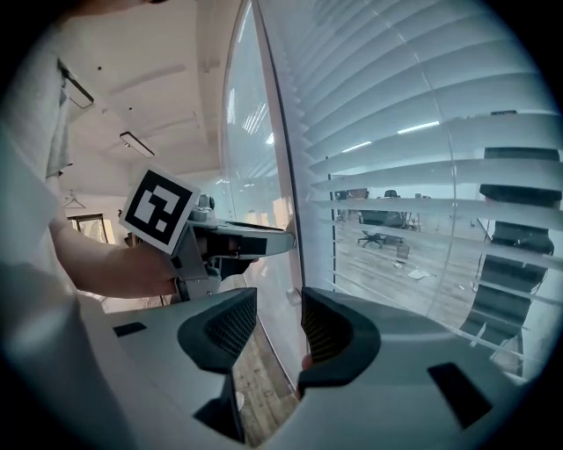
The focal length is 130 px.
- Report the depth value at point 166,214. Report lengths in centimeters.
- approximately 10.8 cm
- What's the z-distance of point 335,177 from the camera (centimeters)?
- approximately 14.5 cm
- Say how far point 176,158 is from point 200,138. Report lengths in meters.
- approximately 1.000 m
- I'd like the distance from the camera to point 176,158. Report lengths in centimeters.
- approximately 328.9 cm
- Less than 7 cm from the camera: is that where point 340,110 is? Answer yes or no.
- no
